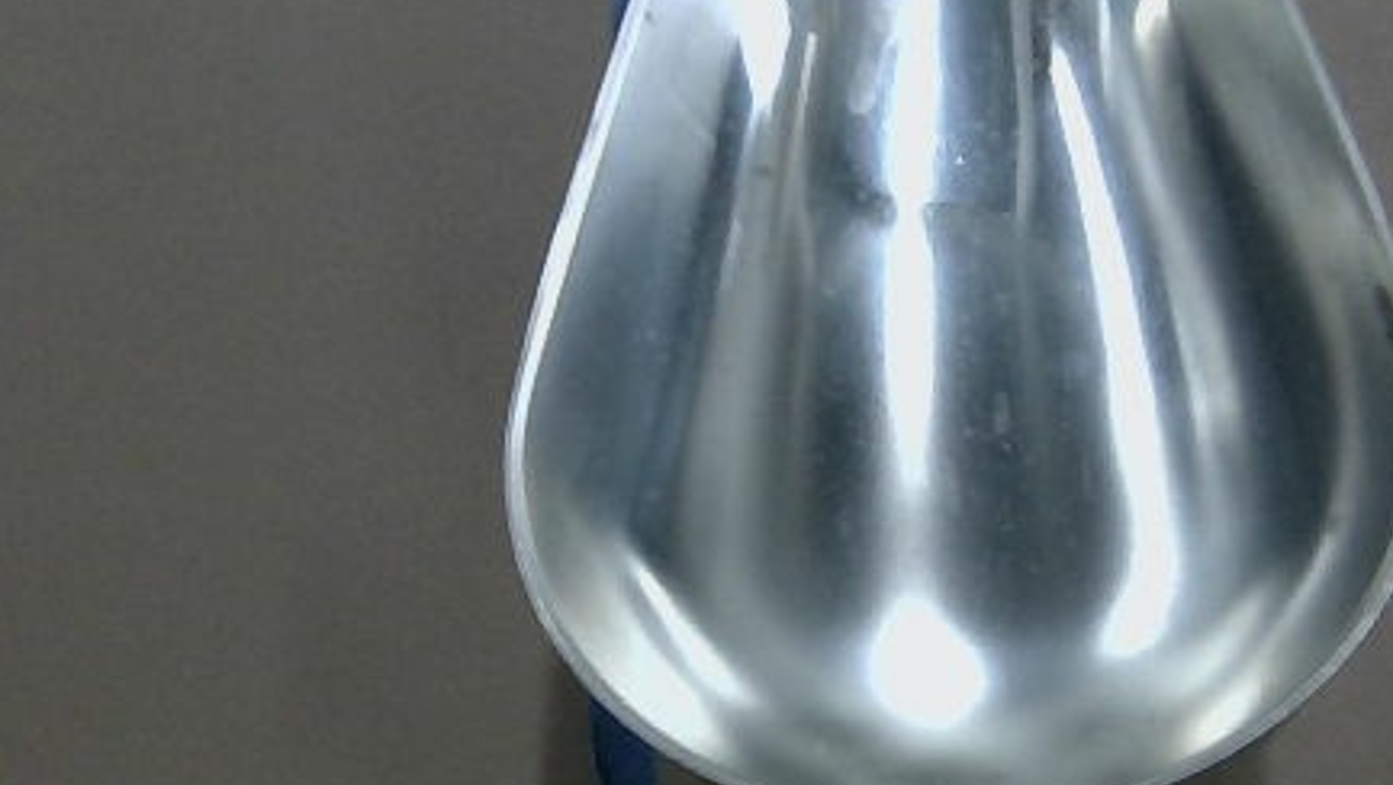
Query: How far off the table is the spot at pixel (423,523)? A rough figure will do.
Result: 0 mm
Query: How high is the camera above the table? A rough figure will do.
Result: 205 mm
